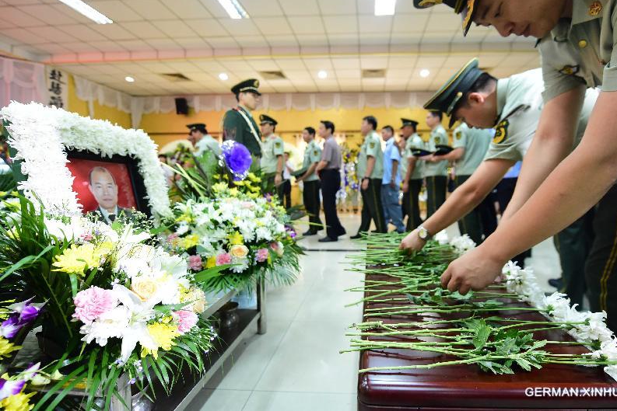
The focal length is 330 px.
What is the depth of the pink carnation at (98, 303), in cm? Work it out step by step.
Endpoints: (73, 304), (117, 304)
True size: about 7.9 cm
Apparent size = 117 - 73 = 44 px
Depth = focal length * true size / apparent size = 330 * 7.9 / 44 = 59.2 cm
